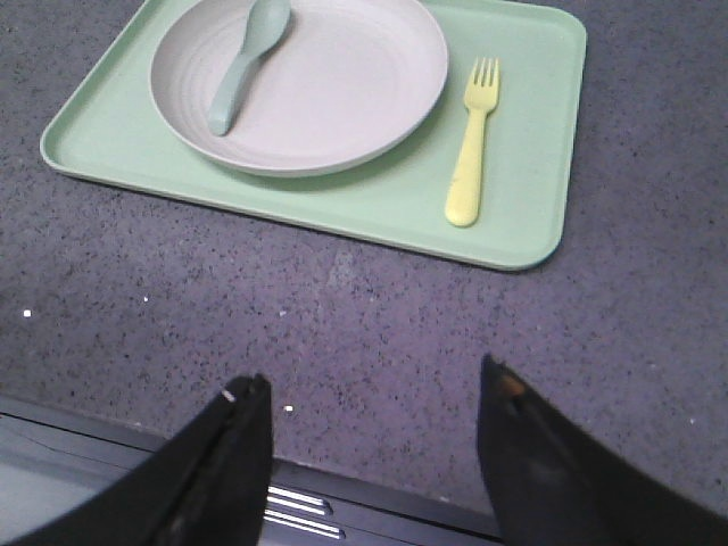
Query: If you measured from the camera, how much farther would the point at (522, 287) be than the point at (265, 408) (cm)?
Result: Around 23.8 cm deeper.
Query: Distance of the point at (618, 113) from the lens (cm)?
Result: Maybe 42.2 cm.
Query: Say the depth of the point at (670, 430). Report lengths in cm.
Result: 30.0 cm, roughly.
Query: Let me know the depth of the point at (375, 430). Report lengths in cm.
Result: Approximately 30.5 cm.
Query: Camera distance of the point at (338, 407) (cm)?
Result: 31.3 cm or so.
Query: Depth reading at the point at (685, 341) (cm)?
Result: That's 32.6 cm.
